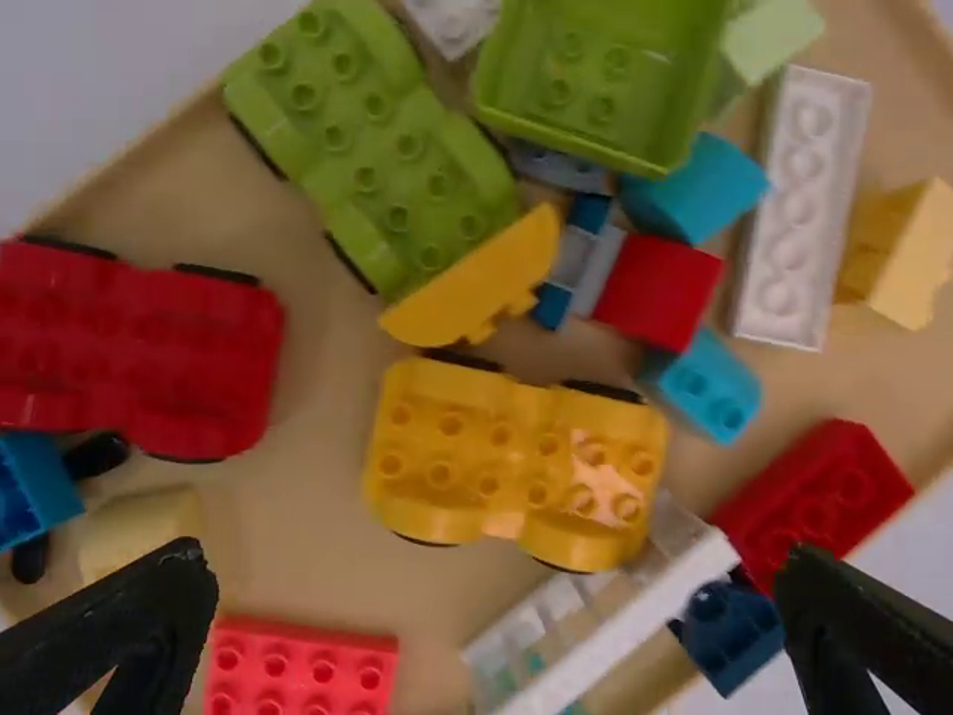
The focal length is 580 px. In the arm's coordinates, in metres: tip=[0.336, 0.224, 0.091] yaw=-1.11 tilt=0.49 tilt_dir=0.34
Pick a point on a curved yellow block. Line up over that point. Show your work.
Curved yellow block: pixel (469, 282)
Where the gripper would land: (474, 477)
Error right in the image: about -0.001 m
Error up in the image: about 0.061 m
Image right, in the arm's axes = (cos(yaw), sin(yaw)) = (cos(-1.11), sin(-1.11)) = (0.445, -0.896)
Image up, in the arm's axes = (-sin(yaw), cos(yaw)) = (0.896, 0.445)
Move = error right * image right + error up * image up = -0.001 * (0.445, -0.896) + 0.061 * (0.896, 0.445) = (0.054, 0.028) m
Goal = tip + move = (0.336, 0.224) + (0.054, 0.028) = (0.390, 0.252) m
Length of the move = sqrt(0.054^2 + 0.028^2) = 0.061 m
Lined up to begin with (within 0.02 m)? 0.061 >= 0.02, so no
